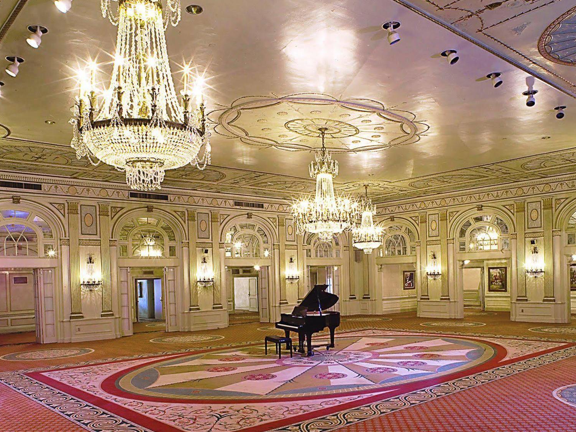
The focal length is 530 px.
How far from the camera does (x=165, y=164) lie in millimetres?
4502

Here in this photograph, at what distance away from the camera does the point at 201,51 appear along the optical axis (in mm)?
6269

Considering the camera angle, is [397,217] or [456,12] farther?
[397,217]

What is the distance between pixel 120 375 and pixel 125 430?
10.8ft

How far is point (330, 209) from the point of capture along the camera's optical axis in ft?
31.8

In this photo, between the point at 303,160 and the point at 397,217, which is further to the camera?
the point at 397,217

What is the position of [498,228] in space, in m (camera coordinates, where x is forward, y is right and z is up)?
(17.33, 6.98, -0.42)

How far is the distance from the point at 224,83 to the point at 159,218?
30.4ft

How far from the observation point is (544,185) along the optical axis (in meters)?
15.8

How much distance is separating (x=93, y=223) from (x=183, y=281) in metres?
3.18

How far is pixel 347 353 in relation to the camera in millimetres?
10629

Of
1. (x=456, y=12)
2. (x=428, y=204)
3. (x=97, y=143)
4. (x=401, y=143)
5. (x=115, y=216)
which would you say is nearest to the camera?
(x=97, y=143)

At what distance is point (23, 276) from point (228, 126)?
11573 millimetres

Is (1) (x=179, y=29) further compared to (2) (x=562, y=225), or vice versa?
(2) (x=562, y=225)

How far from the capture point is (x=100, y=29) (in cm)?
564

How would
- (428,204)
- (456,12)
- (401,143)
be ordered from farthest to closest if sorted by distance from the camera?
(428,204) > (401,143) > (456,12)

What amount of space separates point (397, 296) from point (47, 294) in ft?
43.5

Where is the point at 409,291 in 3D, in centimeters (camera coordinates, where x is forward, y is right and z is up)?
(2201, 514, -320)

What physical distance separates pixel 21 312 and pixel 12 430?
1268cm

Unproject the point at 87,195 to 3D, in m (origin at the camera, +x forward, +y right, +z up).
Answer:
(14.51, -5.50, 0.57)

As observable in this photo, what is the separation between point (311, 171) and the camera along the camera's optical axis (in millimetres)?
9791

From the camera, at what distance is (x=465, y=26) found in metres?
5.76

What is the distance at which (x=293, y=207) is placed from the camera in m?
11.5
